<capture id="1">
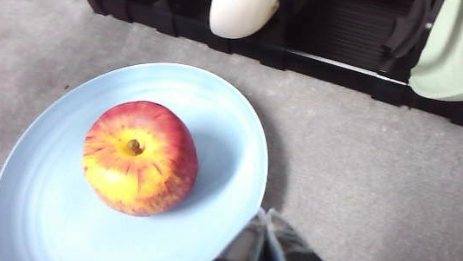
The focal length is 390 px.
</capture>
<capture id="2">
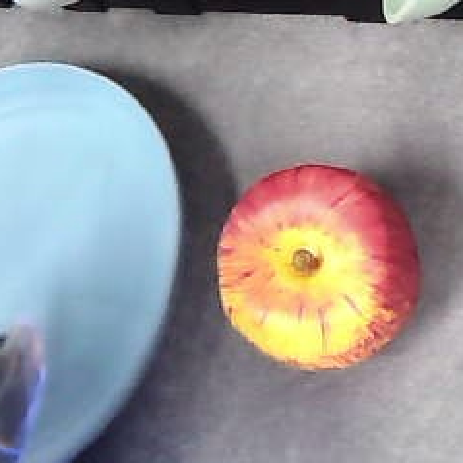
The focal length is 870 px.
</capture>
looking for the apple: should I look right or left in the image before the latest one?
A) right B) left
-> B) left
